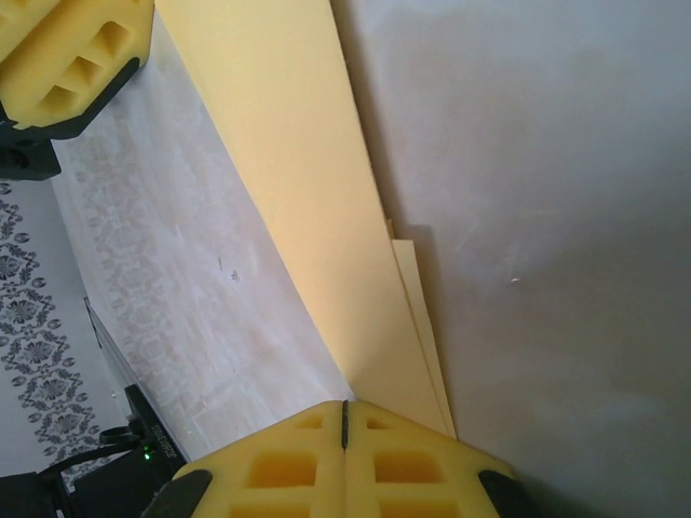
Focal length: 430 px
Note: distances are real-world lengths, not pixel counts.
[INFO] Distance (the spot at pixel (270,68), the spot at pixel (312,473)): 0.07 m
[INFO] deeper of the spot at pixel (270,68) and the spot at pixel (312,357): The spot at pixel (312,357)
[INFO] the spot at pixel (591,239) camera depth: 0.05 m
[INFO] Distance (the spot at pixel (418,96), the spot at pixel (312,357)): 0.07 m
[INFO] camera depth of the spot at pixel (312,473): 0.07 m
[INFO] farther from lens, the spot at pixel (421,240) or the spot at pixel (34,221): The spot at pixel (34,221)
